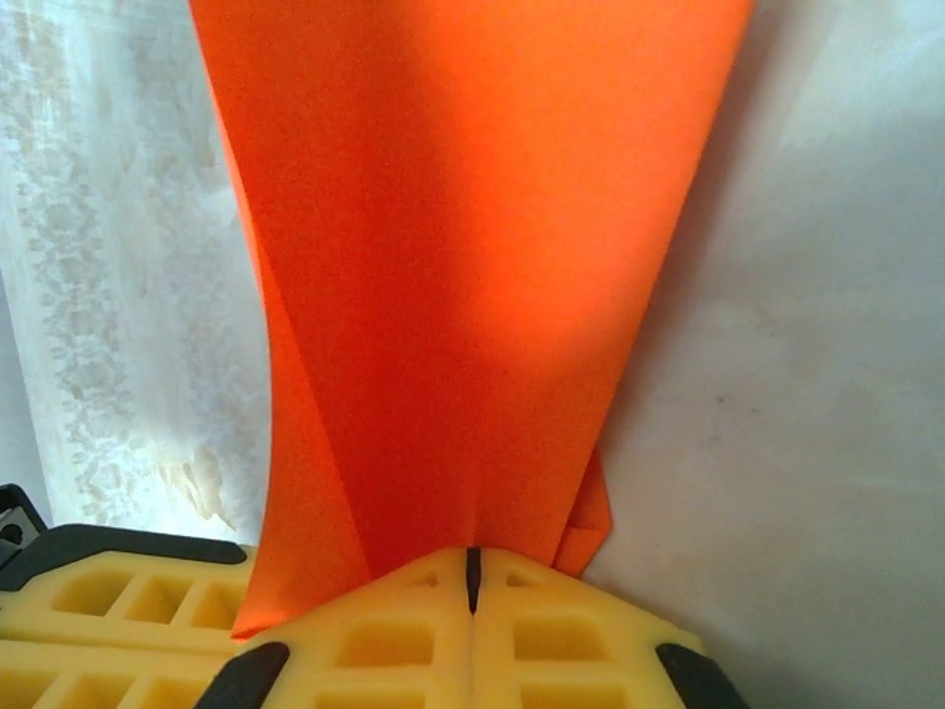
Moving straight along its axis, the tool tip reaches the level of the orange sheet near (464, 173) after 9mm.
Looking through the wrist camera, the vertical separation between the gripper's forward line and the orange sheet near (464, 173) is 62mm up.
